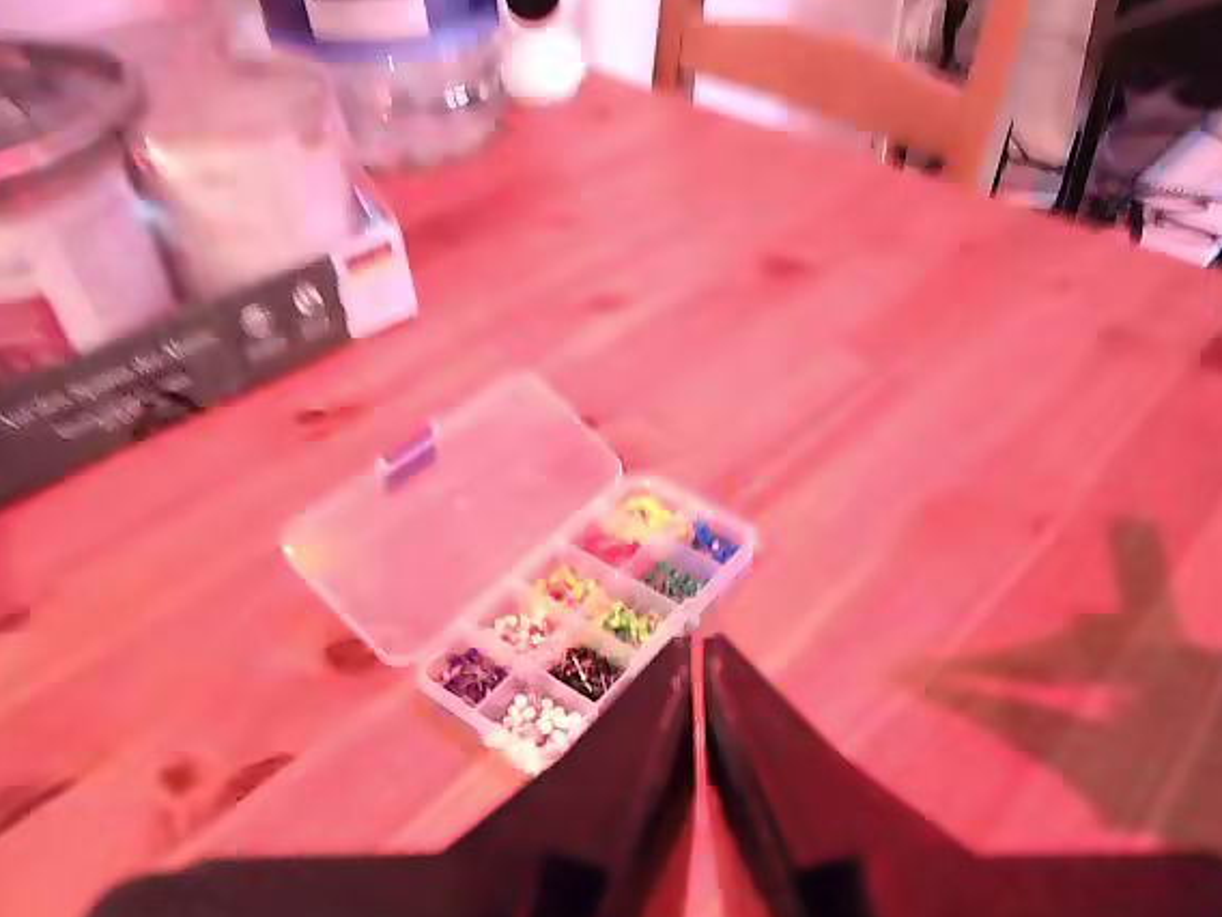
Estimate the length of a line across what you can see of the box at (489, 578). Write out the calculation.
Actual size ~ 12.2 cm
Endpoints: (401, 667), (614, 454)
Apparent size = sqrt((614 - 401)**2 + (667 - 454)**2) = 301 px
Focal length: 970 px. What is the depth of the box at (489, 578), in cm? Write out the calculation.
Distance = focal length * actual size / apparent size = 970 * 12.2 / 301 = 39.3 cm
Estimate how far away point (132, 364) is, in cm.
43.1
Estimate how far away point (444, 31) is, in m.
0.617
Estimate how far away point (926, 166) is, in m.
0.739
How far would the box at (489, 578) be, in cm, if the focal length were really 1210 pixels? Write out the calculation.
Distance = focal length * actual size / apparent size = 1210 * 12.2 / 301 = 49.0 cm
